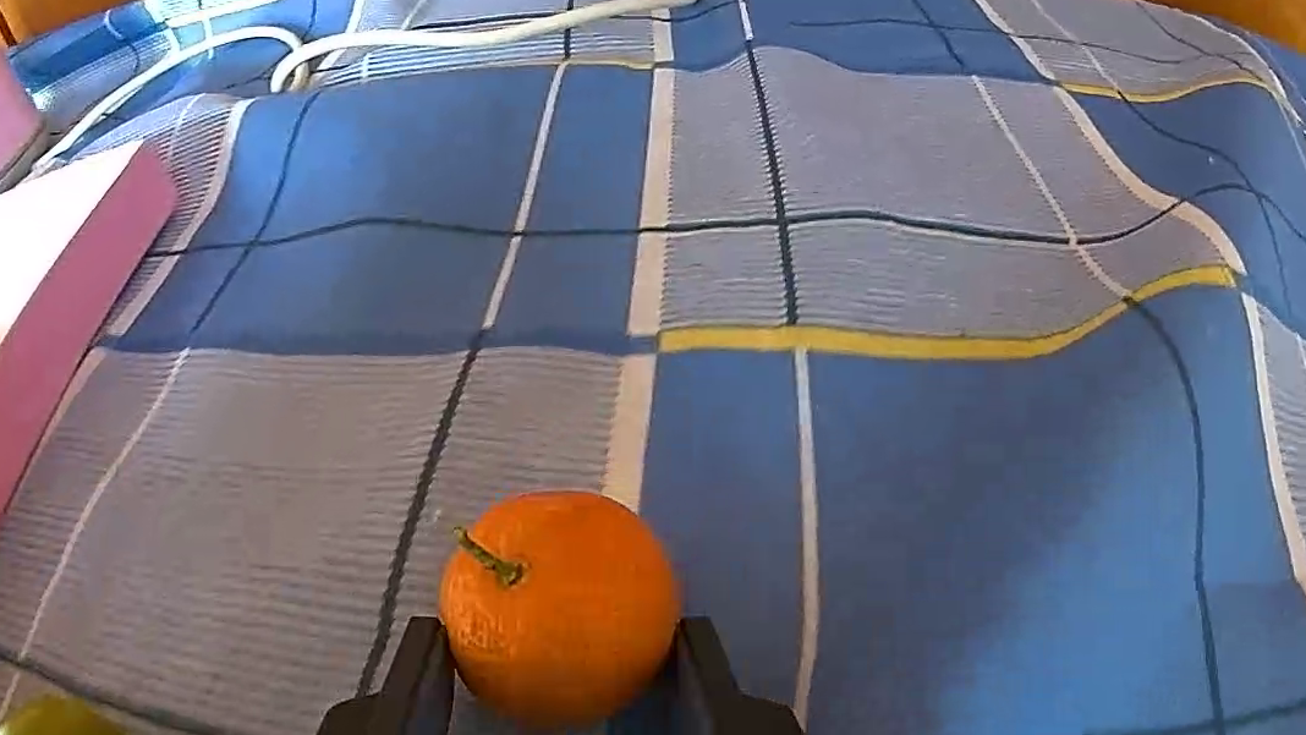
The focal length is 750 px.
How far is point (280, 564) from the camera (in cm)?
15.5
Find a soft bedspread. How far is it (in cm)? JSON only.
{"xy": [1065, 385], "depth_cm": 15.1}
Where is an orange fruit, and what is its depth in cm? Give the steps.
Pixel: (557, 596)
Opposite edges: (523, 494), (598, 720)
Apparent span = sqrt((598 - 523)**2 + (720 - 494)**2) = 238 px
Actual span ~ 3.7 cm
Depth = focal length * actual span / apparent span = 750 * 3.7 / 238 = 11.7 cm
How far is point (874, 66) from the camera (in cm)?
25.5
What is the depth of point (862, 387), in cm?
16.2
